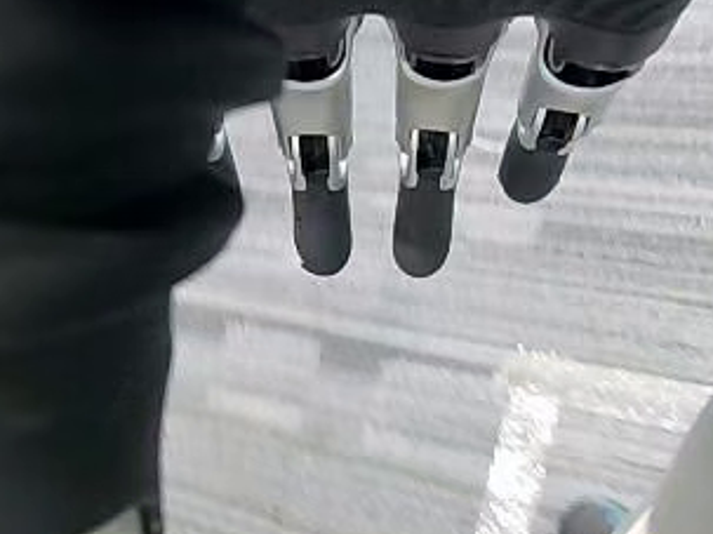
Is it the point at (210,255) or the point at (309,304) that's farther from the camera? the point at (309,304)
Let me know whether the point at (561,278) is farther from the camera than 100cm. no
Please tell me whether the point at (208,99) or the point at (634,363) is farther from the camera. the point at (634,363)
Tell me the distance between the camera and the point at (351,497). 60.9cm
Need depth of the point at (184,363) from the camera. 71.9cm
